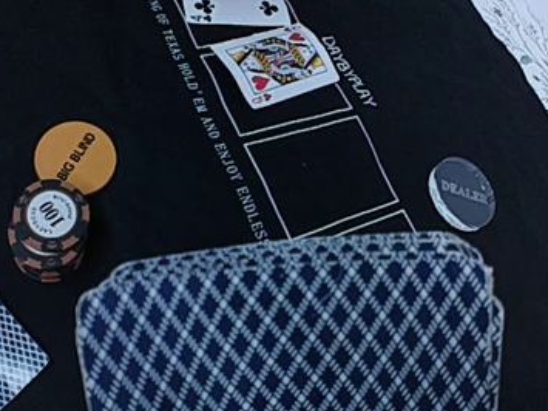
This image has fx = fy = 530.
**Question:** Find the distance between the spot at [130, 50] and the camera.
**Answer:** 13.3 inches

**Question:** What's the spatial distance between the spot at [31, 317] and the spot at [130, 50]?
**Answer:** 7.4 inches

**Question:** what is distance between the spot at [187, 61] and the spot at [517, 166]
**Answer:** 11.7 inches

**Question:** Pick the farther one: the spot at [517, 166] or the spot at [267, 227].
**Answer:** The spot at [517, 166]

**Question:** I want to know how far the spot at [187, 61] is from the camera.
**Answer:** 13.8 inches

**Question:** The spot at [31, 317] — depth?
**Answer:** 9.7 inches

